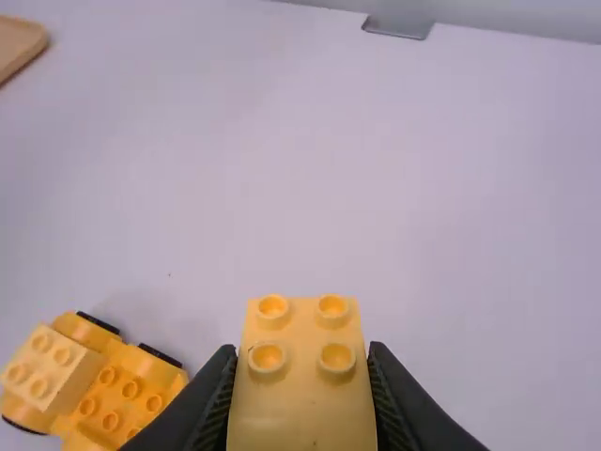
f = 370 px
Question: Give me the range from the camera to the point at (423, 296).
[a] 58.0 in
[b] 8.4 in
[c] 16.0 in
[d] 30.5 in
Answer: b

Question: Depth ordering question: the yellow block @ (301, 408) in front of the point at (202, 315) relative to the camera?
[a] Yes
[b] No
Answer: a

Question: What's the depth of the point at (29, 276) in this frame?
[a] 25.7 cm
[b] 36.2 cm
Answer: a

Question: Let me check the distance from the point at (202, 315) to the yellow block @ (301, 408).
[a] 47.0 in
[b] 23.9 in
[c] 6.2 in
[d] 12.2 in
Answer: c

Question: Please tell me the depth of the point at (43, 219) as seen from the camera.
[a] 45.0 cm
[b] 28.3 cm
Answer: b

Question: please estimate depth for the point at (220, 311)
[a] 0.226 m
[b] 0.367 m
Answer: a

